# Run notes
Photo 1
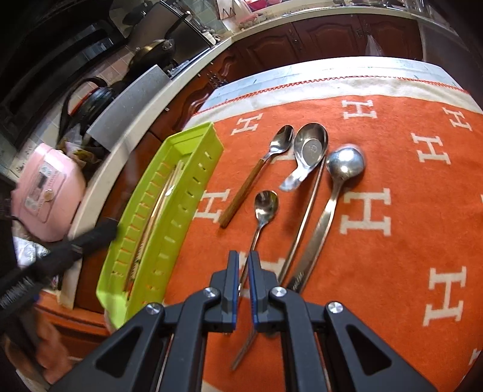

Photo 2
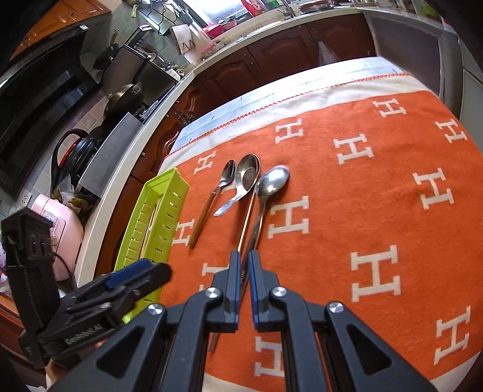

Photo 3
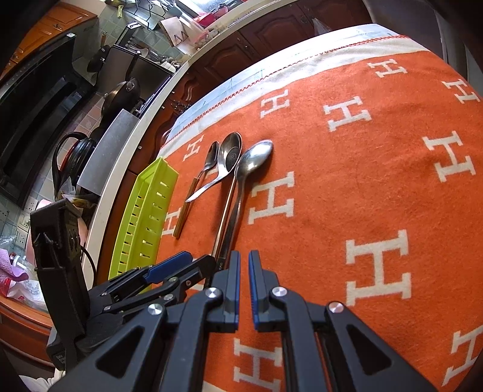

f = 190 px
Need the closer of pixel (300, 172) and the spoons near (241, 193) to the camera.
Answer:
Pixel (300, 172)
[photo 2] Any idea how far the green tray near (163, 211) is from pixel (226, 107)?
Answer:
0.353 m
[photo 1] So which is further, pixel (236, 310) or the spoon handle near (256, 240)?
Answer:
The spoon handle near (256, 240)
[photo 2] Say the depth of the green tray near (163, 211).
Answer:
0.279 m
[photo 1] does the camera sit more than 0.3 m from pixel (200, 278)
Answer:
No
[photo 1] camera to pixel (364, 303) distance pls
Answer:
0.099 m
